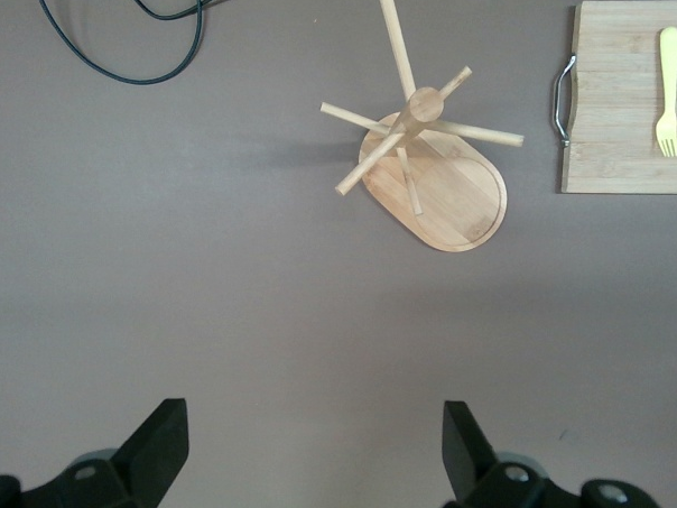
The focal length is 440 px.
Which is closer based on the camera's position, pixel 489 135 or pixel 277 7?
pixel 489 135

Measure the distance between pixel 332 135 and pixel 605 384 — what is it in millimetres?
536

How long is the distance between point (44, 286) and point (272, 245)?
0.342m

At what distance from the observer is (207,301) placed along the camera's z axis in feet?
2.059

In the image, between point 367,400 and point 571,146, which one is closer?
point 571,146

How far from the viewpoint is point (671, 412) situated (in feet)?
2.067

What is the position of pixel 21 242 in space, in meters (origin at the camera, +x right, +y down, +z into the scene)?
(-0.455, -0.016, 0.623)

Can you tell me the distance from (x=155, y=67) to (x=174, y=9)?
0.079 meters

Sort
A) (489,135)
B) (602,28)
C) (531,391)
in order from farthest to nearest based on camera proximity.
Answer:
(531,391), (602,28), (489,135)

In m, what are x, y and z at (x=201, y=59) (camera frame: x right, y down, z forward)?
(-0.184, -0.260, 0.586)

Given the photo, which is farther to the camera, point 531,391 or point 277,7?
point 531,391

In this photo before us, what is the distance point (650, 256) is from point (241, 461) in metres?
0.669

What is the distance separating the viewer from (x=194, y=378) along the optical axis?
25.32 inches

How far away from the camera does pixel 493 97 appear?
0.581 metres

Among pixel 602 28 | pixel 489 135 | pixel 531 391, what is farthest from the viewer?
pixel 531 391

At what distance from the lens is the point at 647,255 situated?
1.975ft

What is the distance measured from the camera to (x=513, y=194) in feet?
1.959

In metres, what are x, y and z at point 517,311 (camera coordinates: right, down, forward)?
(0.256, 0.082, 0.618)

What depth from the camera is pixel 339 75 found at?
0.584 m

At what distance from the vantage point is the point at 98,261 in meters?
0.624

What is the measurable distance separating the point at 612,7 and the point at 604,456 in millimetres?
628

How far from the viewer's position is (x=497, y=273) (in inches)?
24.07

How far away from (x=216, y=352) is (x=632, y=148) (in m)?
0.639
